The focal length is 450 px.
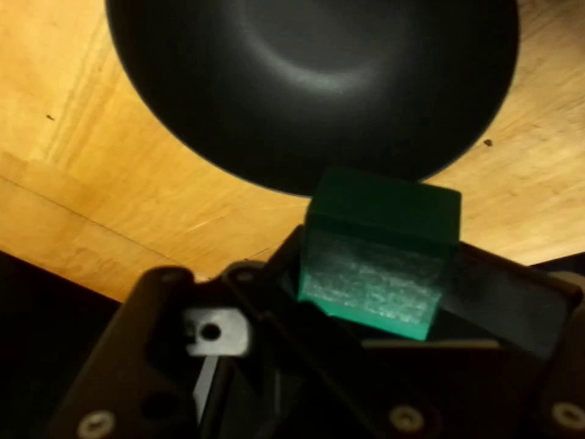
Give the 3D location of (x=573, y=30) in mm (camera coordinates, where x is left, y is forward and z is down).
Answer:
(-155, 246, -104)

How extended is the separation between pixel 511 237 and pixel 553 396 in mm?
356

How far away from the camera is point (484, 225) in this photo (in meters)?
0.39

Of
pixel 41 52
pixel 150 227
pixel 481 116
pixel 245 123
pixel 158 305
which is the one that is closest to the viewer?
pixel 158 305

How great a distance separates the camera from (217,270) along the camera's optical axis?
1.833ft

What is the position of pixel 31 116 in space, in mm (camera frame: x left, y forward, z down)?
(229, 395, -91)

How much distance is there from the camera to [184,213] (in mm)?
474

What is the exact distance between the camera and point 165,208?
0.47m

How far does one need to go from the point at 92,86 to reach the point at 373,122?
0.738ft

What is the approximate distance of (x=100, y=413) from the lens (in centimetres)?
7.5

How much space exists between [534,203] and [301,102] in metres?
0.21

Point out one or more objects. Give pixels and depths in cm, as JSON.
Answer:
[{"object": "green block", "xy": [381, 244], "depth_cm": 12.2}, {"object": "bowl", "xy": [268, 121], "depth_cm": 28.4}]

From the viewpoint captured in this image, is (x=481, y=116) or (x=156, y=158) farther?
(x=156, y=158)

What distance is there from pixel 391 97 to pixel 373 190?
15.7 cm

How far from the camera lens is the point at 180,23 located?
240mm

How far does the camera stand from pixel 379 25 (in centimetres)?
25.7

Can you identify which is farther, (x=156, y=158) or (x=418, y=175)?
(x=156, y=158)

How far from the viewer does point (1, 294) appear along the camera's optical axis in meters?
0.65
